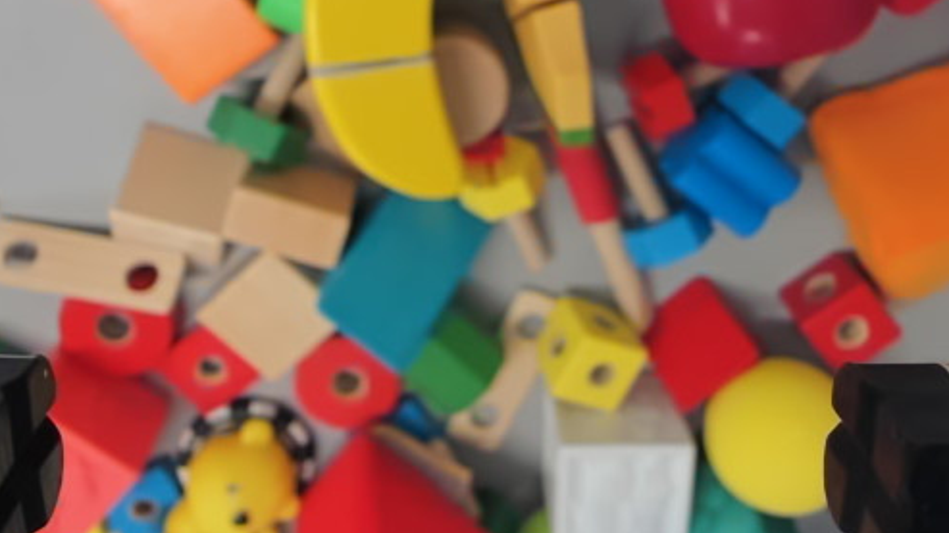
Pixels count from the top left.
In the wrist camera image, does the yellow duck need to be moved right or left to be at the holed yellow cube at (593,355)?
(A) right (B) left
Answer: A
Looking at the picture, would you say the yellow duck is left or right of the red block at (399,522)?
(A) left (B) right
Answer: A
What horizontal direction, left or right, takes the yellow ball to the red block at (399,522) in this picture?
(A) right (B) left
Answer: B
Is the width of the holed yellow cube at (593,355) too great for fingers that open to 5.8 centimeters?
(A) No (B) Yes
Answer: A
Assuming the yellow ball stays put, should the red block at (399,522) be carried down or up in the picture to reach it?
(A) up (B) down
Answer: A
